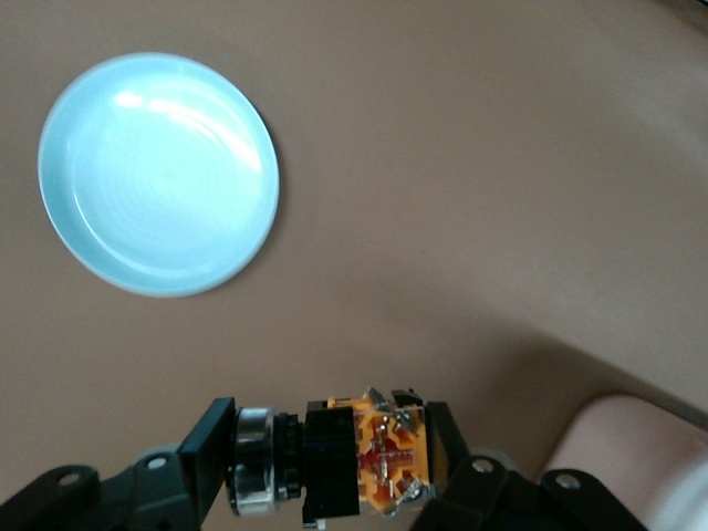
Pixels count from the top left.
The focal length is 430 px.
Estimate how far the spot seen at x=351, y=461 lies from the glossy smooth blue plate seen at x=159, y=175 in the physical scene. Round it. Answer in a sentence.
The segment joining the glossy smooth blue plate seen at x=159, y=175 and the spot seen at x=351, y=461 has a length of 12 inches.

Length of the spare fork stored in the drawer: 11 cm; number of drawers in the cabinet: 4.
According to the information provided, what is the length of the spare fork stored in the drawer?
11 cm

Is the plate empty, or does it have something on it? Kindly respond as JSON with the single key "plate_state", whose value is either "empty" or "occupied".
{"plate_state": "empty"}

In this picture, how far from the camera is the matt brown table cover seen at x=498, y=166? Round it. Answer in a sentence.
The range from the camera to the matt brown table cover seen at x=498, y=166 is 14 inches.

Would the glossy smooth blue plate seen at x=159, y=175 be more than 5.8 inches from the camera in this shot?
Yes

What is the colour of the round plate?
Light blue

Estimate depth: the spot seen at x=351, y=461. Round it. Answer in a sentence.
The spot seen at x=351, y=461 appears at a camera distance of 5 inches.

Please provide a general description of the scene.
A round, glossy, light blue plate rests on a plain brownish surface. Along the lower edge are black gripper parts with a shiny orange and red object between them, and a rounded pale pink object is partly visible in the lower right corner.

